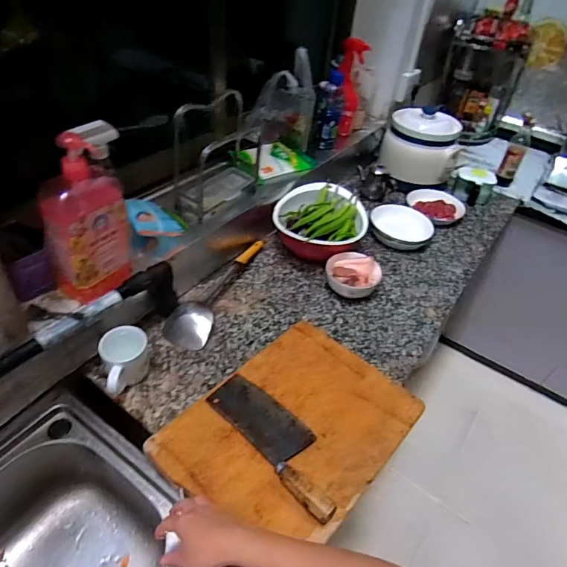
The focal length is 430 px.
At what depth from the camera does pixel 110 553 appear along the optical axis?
0.729 meters

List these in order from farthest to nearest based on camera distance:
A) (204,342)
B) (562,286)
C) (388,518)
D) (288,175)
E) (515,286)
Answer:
(515,286), (562,286), (388,518), (288,175), (204,342)

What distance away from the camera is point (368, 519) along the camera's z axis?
56.19 inches

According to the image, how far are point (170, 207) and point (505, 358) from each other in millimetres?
1675

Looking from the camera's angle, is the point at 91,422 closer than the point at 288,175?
Yes

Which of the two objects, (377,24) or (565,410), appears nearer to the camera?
(377,24)

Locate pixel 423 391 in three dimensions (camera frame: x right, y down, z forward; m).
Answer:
(0.542, 0.418, 1.665)

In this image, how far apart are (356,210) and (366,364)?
43.5cm

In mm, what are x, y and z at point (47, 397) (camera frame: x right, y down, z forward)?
(-409, 198, 744)

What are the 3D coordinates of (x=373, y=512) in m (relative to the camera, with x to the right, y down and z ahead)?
(0.305, 0.771, 1.444)

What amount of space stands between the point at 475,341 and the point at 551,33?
1.279 meters

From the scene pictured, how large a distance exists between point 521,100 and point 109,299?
1752 millimetres

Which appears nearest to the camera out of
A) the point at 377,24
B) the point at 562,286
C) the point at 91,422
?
the point at 91,422

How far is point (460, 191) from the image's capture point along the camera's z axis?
4.429 ft

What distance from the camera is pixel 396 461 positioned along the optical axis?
158.5 centimetres

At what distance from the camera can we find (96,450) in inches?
26.88

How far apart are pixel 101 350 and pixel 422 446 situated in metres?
1.337

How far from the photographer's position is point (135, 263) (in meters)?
0.820

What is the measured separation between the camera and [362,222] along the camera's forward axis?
3.479 ft

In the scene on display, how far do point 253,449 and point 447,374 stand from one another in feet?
4.242

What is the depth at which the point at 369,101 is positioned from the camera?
1372 mm

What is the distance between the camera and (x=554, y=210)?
4.475 feet
